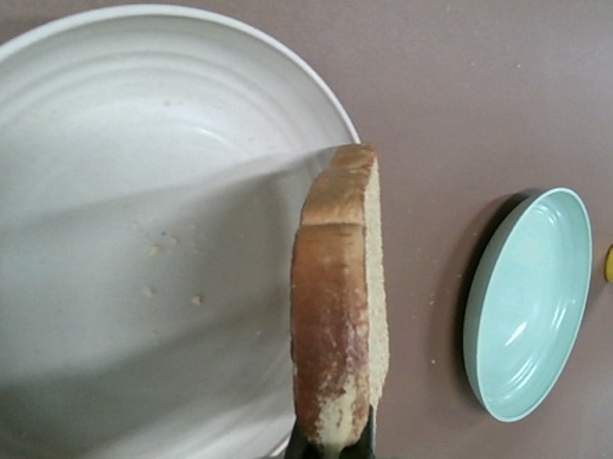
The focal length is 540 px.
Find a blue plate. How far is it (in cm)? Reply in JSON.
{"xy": [527, 296], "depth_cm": 48.7}
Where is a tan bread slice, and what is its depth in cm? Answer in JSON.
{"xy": [340, 319], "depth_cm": 12.5}
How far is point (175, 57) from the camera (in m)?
0.202
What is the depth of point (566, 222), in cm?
49.4
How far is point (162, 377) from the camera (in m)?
0.223
